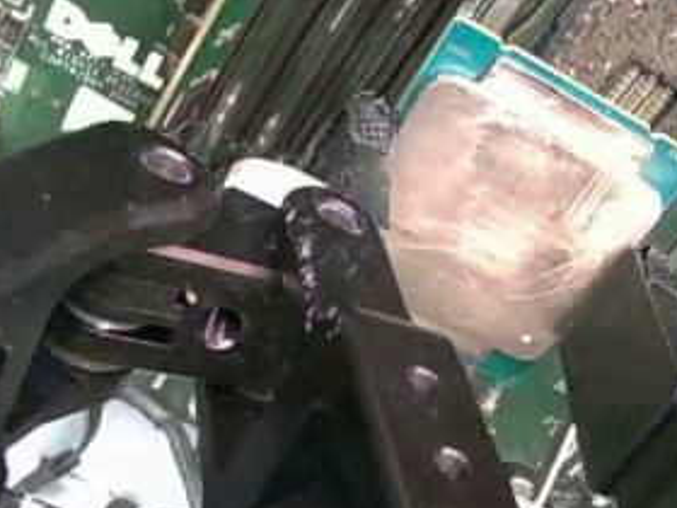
Determine whether the cpu @ 533,189 is positioned at a distance of less than 300 mm from the camera. Yes.
Determine whether the spot at 344,453 is positioned at a distance of less than 200 mm from the camera. Yes.
Determine whether the spot at 20,114 is positioned at a distance of less than 400 mm from the camera. Yes.
Determine whether the spot at 264,240 is positioned at a distance of less than 200 mm from the camera. Yes.
Determine whether the spot at 218,206 is positioned at a distance of less than 80 mm from the camera. No.
Determine whether the spot at 49,85 is positioned at a distance of less than 300 mm from the camera. Yes.
Compute the depth of the spot at 479,88 in camera coordinates. Give it in millimeters. No need to be exact. 135
